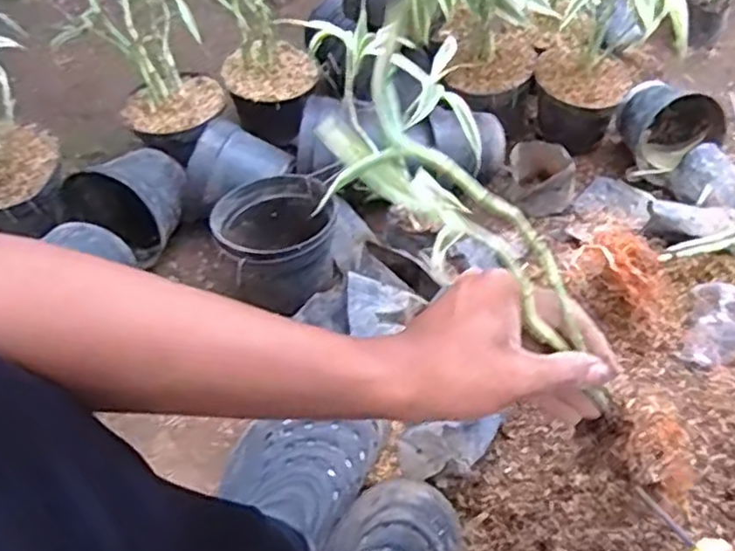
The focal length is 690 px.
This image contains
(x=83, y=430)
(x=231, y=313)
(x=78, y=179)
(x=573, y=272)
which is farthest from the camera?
(x=78, y=179)

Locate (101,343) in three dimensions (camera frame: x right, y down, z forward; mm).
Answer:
(-113, 29, 326)

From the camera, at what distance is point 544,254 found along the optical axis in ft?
1.209

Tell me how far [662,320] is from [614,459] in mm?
304

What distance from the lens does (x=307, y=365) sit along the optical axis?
356mm

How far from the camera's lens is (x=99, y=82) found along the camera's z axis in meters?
1.119

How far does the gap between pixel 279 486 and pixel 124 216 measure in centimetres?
44.8

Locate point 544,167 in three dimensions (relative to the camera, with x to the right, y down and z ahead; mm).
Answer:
(230, -140, 858)

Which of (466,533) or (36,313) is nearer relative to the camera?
(36,313)

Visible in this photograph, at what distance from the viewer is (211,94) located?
920mm

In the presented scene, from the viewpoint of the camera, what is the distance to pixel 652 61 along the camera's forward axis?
1073 millimetres

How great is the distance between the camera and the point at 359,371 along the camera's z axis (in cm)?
36.0

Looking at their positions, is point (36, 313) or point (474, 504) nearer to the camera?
point (36, 313)

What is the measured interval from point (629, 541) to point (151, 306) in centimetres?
39.3

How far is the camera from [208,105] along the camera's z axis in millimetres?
904

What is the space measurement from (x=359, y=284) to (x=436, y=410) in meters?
0.356

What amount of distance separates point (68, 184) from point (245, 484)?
424 millimetres

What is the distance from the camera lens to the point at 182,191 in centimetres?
85.4

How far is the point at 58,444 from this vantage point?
0.265 meters

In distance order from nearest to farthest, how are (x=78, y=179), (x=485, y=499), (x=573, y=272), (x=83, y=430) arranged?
(x=83, y=430) → (x=485, y=499) → (x=573, y=272) → (x=78, y=179)

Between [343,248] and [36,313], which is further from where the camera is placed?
[343,248]

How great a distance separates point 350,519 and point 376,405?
235 mm

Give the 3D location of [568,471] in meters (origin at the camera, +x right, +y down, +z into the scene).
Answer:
(0.172, 0.165, 0.576)
